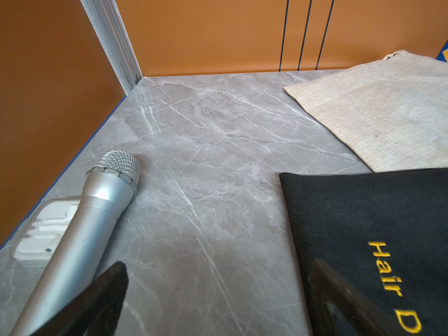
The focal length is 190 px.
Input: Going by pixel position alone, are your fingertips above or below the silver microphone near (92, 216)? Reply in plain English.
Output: The fingertips appear below the silver microphone near (92, 216) in the image.
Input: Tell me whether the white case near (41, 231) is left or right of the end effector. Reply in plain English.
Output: To bring the tool in line with the white case near (41, 231), nudge it left.
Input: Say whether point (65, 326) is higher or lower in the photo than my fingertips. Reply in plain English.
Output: In the photo, point (65, 326) appears lower than the fingertips.
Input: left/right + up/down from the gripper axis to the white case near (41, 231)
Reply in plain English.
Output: To center the white case near (41, 231) on the tool axis, the gripper moves 17.2 cm to the left and 5.1 cm down.
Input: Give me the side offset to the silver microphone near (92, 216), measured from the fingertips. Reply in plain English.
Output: Lining my fingers up with the silver microphone near (92, 216) takes a sideways move of 11.1 cm to the left.
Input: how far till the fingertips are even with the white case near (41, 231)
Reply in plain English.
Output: Measured along the approach axis, the fingertips are short of the white case near (41, 231) by 7.5 cm.
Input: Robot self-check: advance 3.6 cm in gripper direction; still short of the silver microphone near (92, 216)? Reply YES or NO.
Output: YES.
